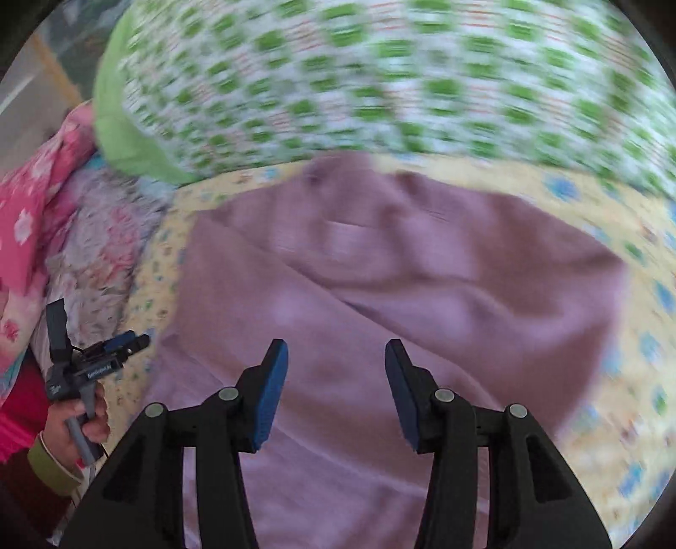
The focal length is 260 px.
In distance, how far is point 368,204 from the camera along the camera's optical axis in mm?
237

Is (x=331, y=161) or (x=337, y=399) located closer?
(x=337, y=399)

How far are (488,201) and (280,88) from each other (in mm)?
255

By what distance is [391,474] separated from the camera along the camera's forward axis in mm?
125

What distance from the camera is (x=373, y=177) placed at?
0.787 feet

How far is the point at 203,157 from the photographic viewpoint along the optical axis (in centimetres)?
38.0

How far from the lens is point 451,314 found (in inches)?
6.97

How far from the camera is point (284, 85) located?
0.762 feet

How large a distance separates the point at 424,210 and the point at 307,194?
12.7 cm

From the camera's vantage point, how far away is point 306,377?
0.594 ft

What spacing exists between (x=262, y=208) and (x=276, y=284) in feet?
0.369

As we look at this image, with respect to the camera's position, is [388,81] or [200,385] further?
[200,385]

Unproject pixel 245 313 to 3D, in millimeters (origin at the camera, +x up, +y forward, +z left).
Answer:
(-35, 254, 92)

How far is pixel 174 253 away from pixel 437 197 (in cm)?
42.8

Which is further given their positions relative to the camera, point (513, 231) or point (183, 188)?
point (183, 188)

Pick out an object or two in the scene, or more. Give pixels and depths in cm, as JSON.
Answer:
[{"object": "mauve garment", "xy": [380, 275], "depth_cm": 21.4}]

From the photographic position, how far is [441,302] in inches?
7.17

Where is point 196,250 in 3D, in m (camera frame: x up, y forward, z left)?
(0.040, 0.329, 0.196)
